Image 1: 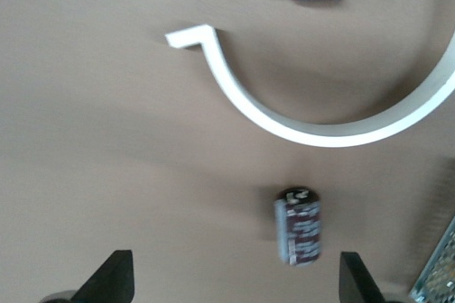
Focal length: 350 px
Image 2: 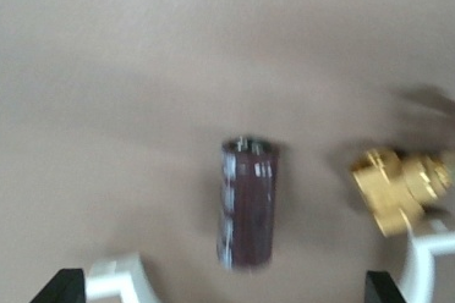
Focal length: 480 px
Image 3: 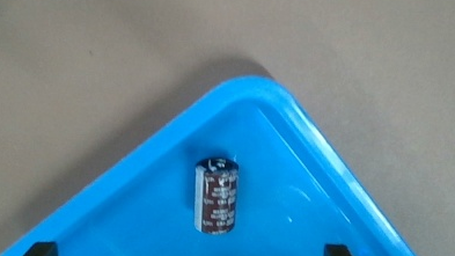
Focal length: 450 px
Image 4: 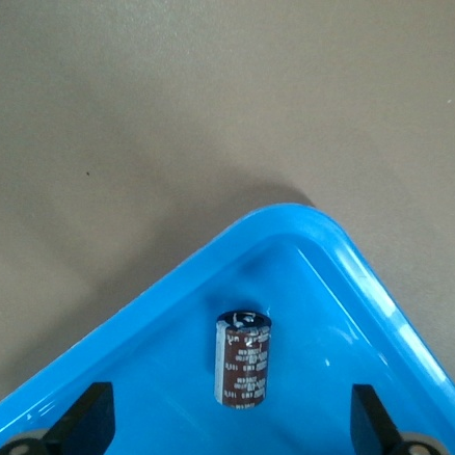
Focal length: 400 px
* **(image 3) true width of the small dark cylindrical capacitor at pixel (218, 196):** 2.8 centimeters
